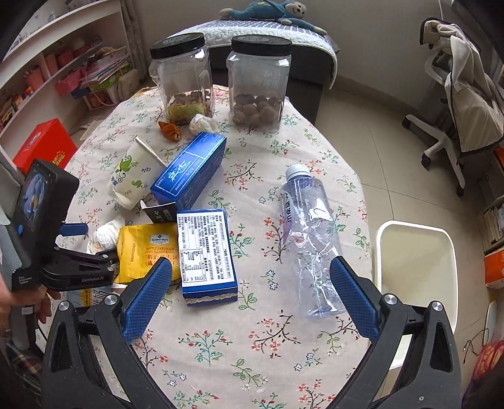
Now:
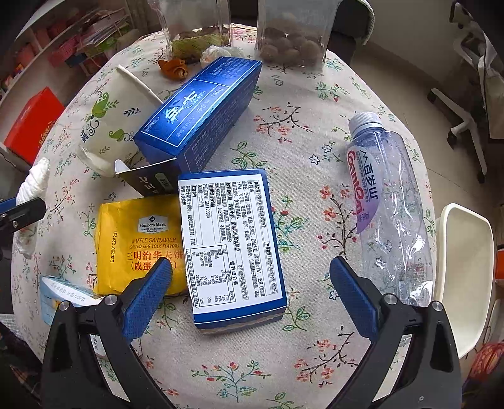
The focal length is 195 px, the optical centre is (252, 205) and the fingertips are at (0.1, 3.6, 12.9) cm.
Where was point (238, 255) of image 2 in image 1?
[208, 255]
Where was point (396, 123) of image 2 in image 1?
[338, 163]
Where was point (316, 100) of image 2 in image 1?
[269, 155]
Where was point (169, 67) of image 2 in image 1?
[167, 130]
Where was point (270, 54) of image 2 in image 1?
[239, 119]
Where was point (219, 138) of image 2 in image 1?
[200, 188]
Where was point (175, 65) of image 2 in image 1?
[171, 129]
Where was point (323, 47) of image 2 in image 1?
[278, 110]
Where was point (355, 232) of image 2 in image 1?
[288, 246]
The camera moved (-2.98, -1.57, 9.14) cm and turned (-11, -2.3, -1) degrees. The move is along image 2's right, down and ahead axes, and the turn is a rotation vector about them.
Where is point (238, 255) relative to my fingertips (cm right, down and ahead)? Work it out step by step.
Match in image 1: (208, 255)
Lens distortion: small
With the camera's turn undone = (208, 255) rotated by (11, 2.3, 1) degrees = (217, 216)
Disparity in y = 216 - 255 = -39 px
Pixels from centre = 216 - 205 = 11 px
Depth = (focal length * move down - pixels from centre * move ahead) / disparity = (195 * (-1.57) - 11 * 9.14) / (-39) = (-306.15 - 100.54) / (-39) = -406.69 / (-39) = 10.4 cm
Right of the camera = (x - centre x) * depth / focal length = (238 - 252) * 10.4 / 195 = -0.7 cm
Down from the camera = (y - centre y) * depth / focal length = (255 - 205) * 10.4 / 195 = 2.7 cm
Offset = (right, down, depth) - fingertips = (-0.7, 2.7, 10.4) - (0.1, 3.6, 12.9) = (-0.8, -0.9, -2.5) cm
Between the fingers? maybe
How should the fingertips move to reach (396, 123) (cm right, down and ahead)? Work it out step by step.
Match in image 1: (338, 163)
Lens distortion: too large to triangulate
Depth by eye: about 18.5 cm
Right of the camera: about 18.9 cm
Down from the camera: about -10.8 cm
Offset = (right, down, depth) - fingertips = (18.9, -10.8, 18.5) - (0.1, 3.6, 12.9) = (18.8, -14.4, 5.6) cm
Between the fingers? no
